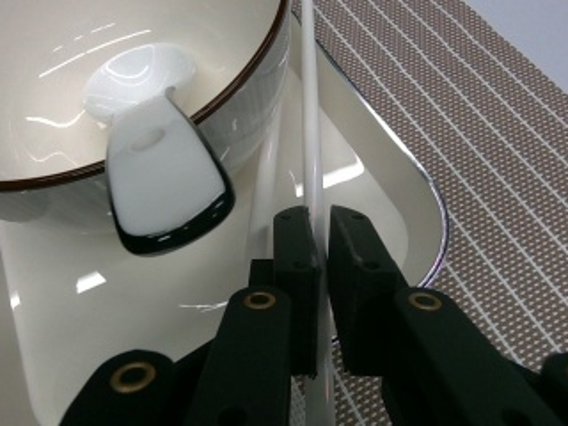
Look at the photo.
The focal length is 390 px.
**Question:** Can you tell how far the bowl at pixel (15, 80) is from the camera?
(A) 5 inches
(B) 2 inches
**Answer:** A

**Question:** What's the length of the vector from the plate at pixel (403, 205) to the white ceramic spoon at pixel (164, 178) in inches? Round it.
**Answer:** 4 inches

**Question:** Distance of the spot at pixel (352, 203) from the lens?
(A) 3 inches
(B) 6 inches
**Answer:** B

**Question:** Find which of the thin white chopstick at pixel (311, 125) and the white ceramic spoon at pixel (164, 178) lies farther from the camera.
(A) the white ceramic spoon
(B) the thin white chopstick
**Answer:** B

